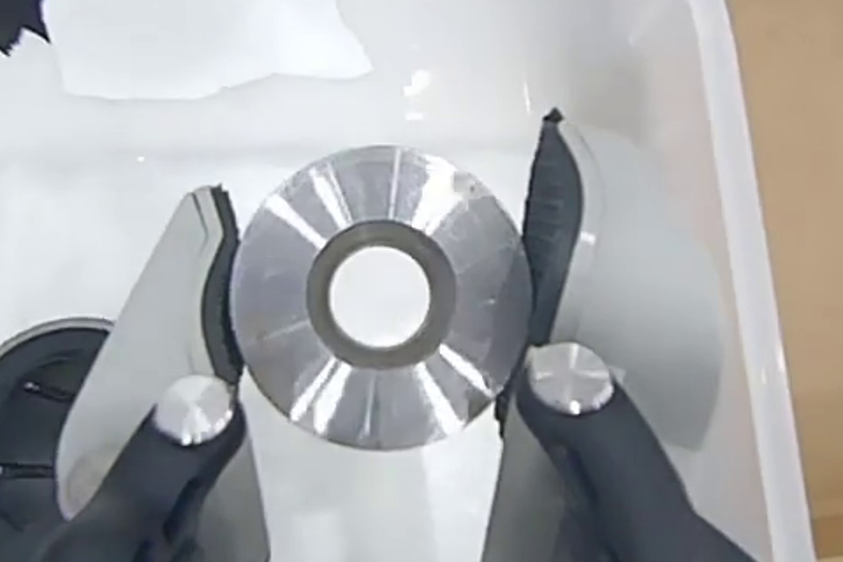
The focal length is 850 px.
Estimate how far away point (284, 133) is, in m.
0.251
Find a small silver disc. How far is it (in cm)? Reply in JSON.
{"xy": [373, 365], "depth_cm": 10.6}
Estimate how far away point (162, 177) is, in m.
0.254
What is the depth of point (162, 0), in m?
0.183
